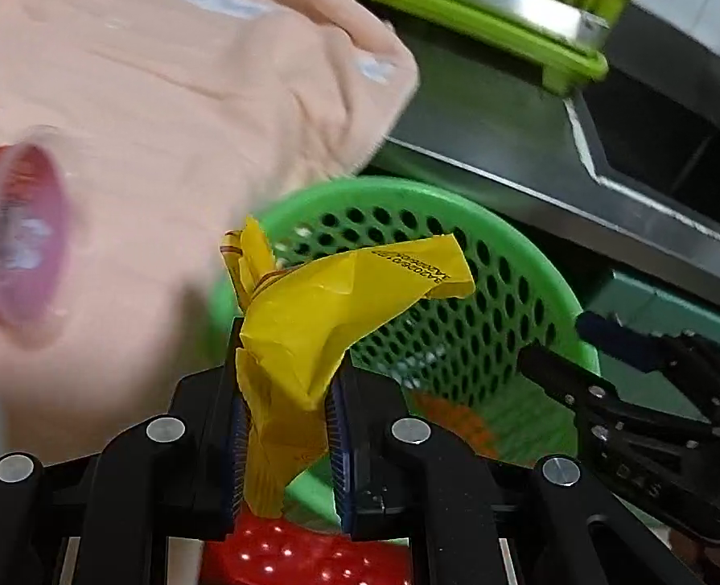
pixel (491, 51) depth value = 55.1 cm
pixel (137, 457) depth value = 7.0 cm
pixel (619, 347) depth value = 24.4 cm
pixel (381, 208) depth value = 39.0 cm
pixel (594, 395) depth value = 19.5 cm
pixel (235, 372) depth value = 9.8 cm
